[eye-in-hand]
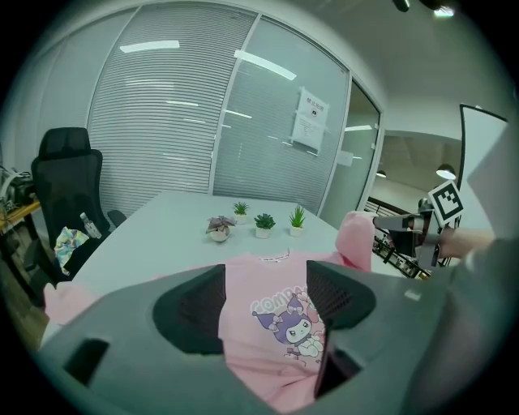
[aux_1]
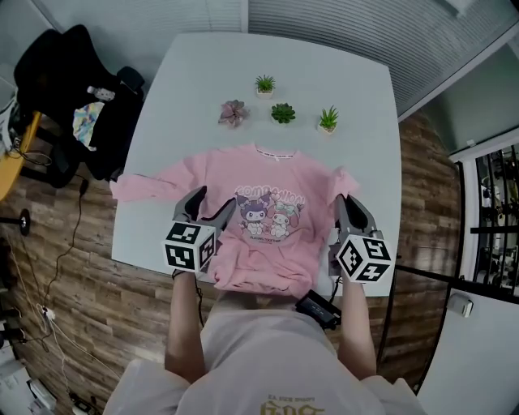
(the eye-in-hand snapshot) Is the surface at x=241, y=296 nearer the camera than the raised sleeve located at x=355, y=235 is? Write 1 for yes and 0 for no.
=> 1
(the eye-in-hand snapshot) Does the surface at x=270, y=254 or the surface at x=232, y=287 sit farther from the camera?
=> The surface at x=270, y=254.
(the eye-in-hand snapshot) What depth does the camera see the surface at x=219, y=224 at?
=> 342 mm.
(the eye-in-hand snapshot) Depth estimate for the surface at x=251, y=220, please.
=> 563 mm.
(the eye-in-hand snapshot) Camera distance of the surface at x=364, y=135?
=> 1343 mm.
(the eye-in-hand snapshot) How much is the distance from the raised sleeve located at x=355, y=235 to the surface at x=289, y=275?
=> 197 mm.
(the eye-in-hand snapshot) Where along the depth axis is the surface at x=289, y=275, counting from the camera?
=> 286 mm.
